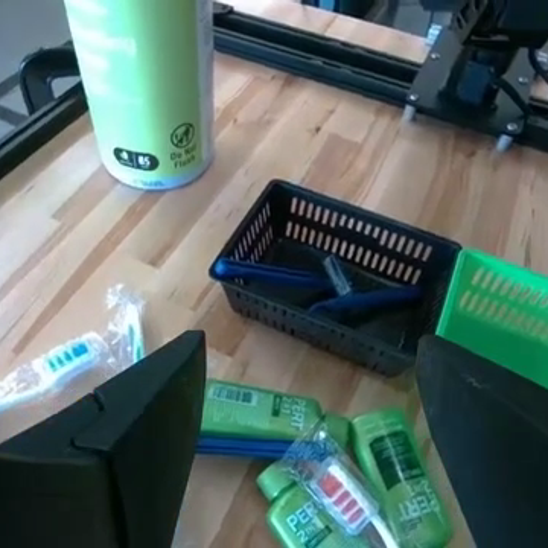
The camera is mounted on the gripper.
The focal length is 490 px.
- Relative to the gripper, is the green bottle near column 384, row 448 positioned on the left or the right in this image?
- Right
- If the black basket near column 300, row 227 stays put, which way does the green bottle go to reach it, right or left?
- Left
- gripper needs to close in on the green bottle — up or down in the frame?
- Down
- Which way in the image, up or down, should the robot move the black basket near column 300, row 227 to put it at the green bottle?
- Down
